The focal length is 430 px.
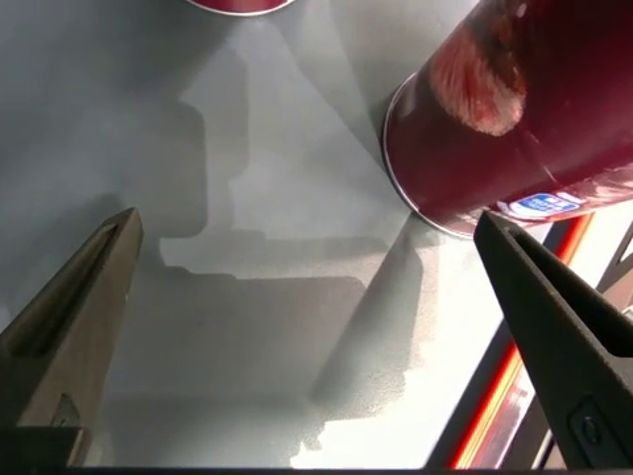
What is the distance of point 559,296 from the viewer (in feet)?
0.315

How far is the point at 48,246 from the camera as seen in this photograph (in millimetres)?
127

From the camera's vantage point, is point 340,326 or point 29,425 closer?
point 29,425

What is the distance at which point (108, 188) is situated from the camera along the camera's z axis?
13.4 centimetres

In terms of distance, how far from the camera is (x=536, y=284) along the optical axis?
0.102 metres

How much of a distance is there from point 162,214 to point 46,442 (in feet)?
0.285

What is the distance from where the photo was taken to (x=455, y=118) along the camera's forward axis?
114 mm

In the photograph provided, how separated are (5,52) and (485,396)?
0.195m

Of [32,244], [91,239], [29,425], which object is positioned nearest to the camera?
[29,425]

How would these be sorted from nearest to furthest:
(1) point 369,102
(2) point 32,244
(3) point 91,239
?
1. (3) point 91,239
2. (2) point 32,244
3. (1) point 369,102

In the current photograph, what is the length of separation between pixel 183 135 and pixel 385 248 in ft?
0.255

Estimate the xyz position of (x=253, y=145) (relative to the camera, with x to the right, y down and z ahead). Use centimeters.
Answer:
(-2.2, -3.1, 14.7)

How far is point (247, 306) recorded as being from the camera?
0.451 feet

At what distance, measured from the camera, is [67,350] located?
78 millimetres

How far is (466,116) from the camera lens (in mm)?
110

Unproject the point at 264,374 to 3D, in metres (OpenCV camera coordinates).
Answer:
(-0.017, 0.043, 0.135)

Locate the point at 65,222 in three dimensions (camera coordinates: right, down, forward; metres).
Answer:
(-0.079, -0.005, 0.129)

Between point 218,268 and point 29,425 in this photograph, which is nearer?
point 29,425

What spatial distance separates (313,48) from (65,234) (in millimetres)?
106

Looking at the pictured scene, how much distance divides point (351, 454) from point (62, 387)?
9.3 centimetres

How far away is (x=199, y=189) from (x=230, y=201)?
0.011 metres

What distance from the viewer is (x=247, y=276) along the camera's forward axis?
0.139 meters

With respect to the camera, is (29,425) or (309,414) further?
(309,414)
